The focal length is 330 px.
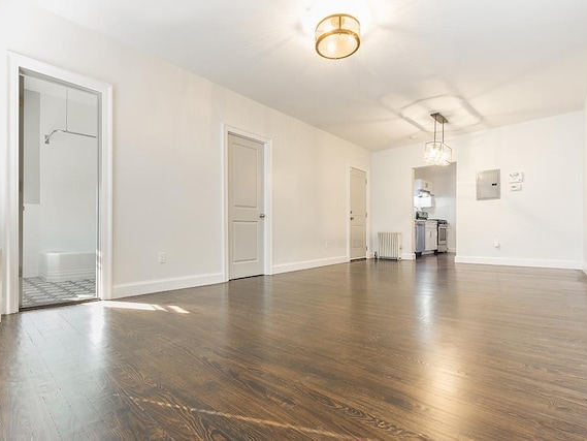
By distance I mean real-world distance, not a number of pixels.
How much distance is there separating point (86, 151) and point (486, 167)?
7.31 metres

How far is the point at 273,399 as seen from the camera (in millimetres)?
1295

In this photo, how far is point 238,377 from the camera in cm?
149

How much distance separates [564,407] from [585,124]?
5672mm

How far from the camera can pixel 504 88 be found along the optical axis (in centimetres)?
443

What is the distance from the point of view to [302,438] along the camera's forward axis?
1.05 meters

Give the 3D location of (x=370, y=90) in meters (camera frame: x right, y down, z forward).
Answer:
(1.04, -1.76, 4.45)

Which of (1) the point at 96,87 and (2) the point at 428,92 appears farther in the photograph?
(2) the point at 428,92

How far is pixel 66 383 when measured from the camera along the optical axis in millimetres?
1419

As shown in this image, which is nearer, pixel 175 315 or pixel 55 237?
pixel 175 315

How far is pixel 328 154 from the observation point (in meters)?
6.45

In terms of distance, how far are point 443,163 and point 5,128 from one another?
20.3ft

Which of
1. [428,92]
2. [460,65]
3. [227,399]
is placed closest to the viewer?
[227,399]

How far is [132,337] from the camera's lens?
2058mm

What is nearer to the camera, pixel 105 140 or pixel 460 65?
pixel 105 140

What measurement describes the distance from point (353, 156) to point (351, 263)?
2.39 metres

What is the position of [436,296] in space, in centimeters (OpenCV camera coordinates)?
(143, 76, 330)

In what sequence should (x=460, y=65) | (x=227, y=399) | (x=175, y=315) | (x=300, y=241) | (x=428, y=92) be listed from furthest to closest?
(x=300, y=241) > (x=428, y=92) > (x=460, y=65) > (x=175, y=315) > (x=227, y=399)

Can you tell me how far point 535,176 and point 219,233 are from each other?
5575 millimetres

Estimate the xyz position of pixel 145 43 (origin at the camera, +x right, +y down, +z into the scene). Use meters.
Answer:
(-1.52, -1.82, 3.33)

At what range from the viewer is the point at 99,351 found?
1804 millimetres

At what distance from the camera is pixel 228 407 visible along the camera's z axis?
123 centimetres

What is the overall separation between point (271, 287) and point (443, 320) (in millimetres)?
1977
